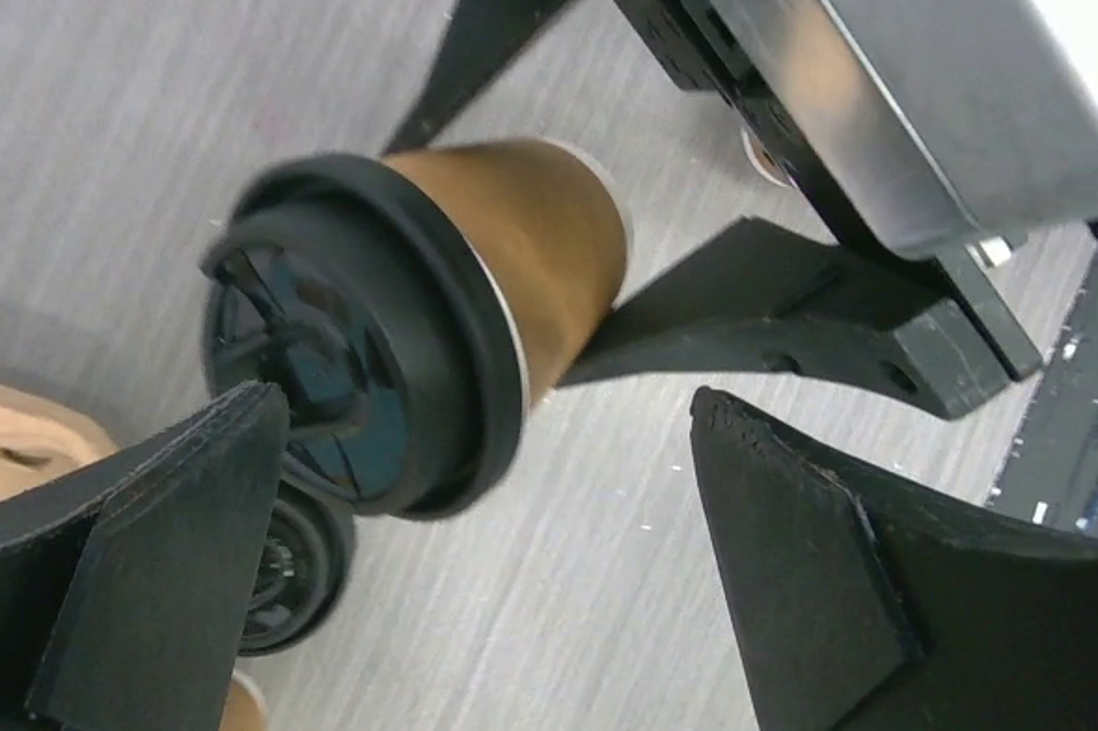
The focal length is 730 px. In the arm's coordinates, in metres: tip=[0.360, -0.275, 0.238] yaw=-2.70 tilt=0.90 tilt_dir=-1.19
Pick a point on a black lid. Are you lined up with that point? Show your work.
Black lid: at (355, 299)
Spot straight below the gripper: (486, 401)
Error right in the image ≈ -0.025 m
Error up in the image ≈ 0.020 m
Image right, in the arm's axes = (cos(yaw), sin(yaw)) = (cos(-2.70), sin(-2.70)) = (-0.904, -0.427)
Image up, in the arm's axes = (-sin(yaw), cos(yaw)) = (0.427, -0.904)
Move = error right * image right + error up * image up = -0.025 * (-0.904, -0.427) + 0.020 * (0.427, -0.904) = (0.031, -0.007) m
Goal = tip + move = (0.360, -0.275) + (0.031, -0.007) = (0.391, -0.282) m
Length of the move = sqrt(0.031^2 + (-0.007)^2) = 0.032 m
Lined up (within 0.02 m)? 0.032 >= 0.02, so no
